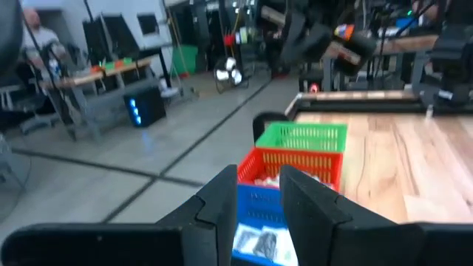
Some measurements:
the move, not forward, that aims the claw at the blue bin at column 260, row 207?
right: 22 mm / down: 161 mm

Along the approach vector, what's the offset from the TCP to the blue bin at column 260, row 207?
about 193 mm

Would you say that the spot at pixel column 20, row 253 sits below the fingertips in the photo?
yes

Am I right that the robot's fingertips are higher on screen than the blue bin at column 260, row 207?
yes

